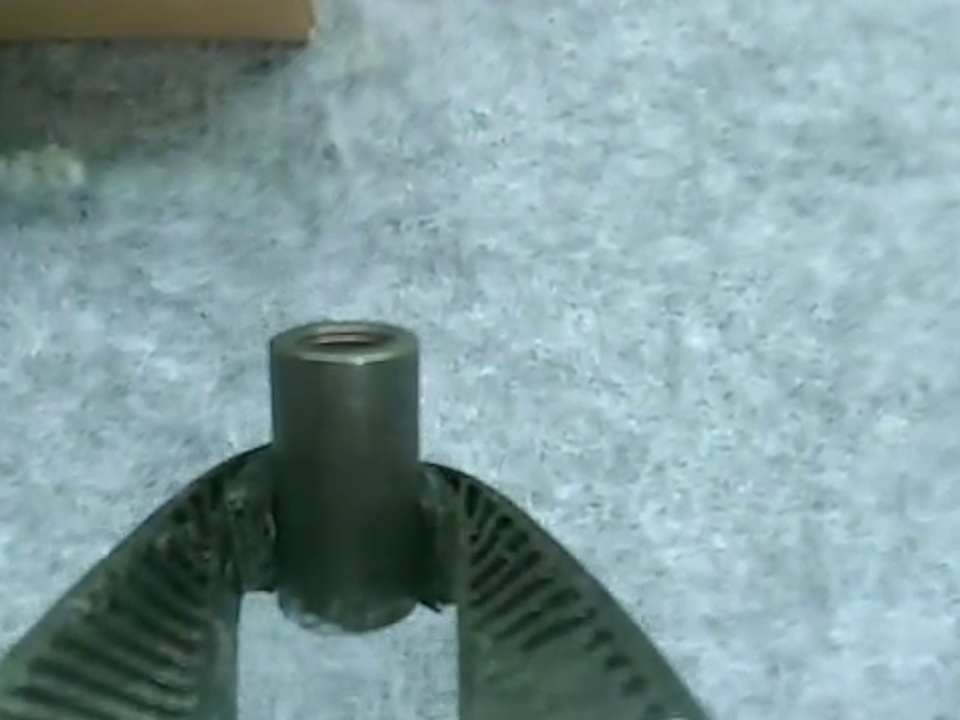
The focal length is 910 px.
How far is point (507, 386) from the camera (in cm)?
16.0
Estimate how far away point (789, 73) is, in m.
0.17
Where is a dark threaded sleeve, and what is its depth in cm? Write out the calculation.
Pixel: (341, 464)
Edges: (273, 480), (422, 470)
Apparent size = √((422 - 273)² + (480 - 470)²) = 149 px
True size ≈ 1.9 cm
Depth = focal length · true size / apparent size = 910 · 1.9 / 149 = 11.6 cm
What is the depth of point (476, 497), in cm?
11.6
